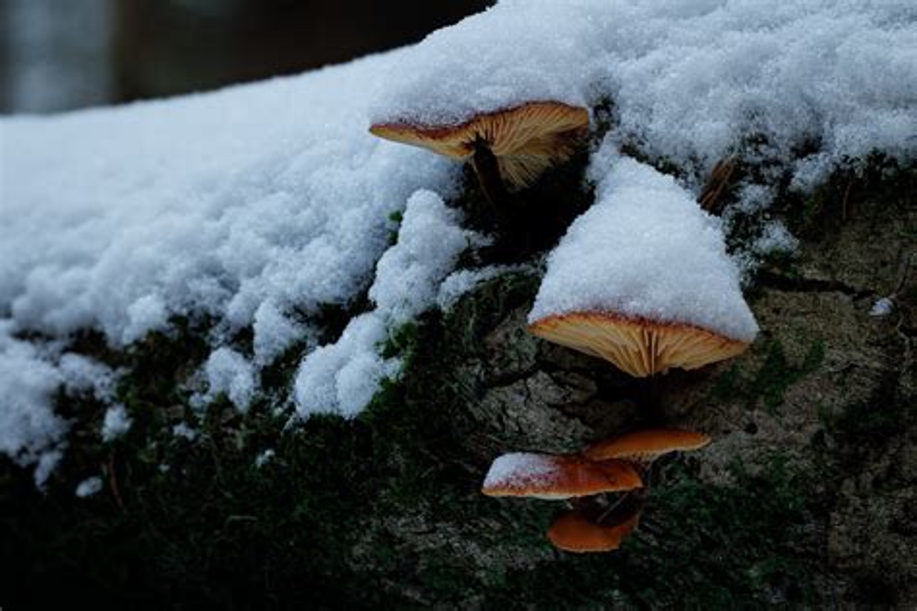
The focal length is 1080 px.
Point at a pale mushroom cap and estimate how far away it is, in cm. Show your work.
Pixel: (637, 341)
Edge pixels: (529, 327), (743, 350)
Size in the image = sqrt((743 - 529)^2 + (350 - 327)^2) = 215 px
Physical size: about 4.6 cm
Distance from the camera = focal length * physical size / size in the image = 1080 * 4.6 / 215 = 23.1 cm
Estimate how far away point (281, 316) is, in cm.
30.8
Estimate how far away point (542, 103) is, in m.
0.241
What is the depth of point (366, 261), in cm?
29.8
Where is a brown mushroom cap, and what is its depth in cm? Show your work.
Pixel: (503, 138)
Edge pixels: (372, 132), (585, 134)
Size in the image = sqrt((585 - 372)^2 + (134 - 132)^2) = 213 px
Physical size: about 5.0 cm
Distance from the camera = focal length * physical size / size in the image = 1080 * 5.0 / 213 = 25.4 cm
